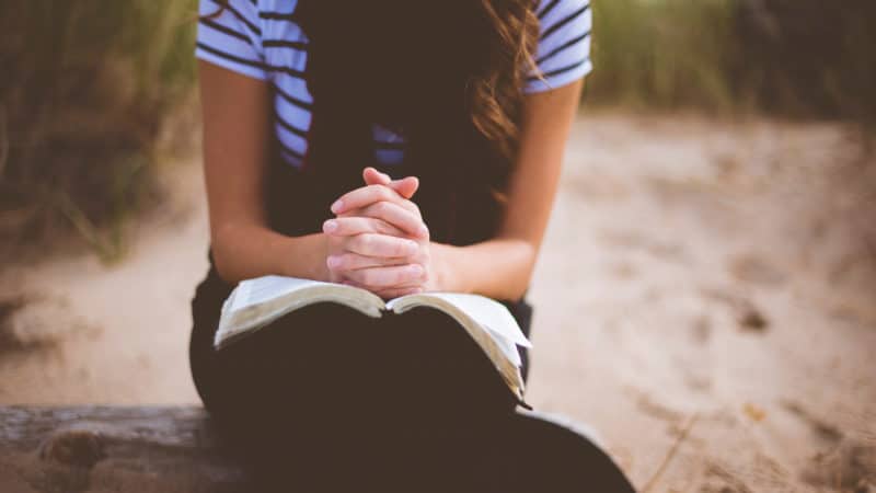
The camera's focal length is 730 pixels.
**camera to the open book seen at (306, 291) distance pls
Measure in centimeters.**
63.1 cm

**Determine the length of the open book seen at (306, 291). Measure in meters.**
0.260 m

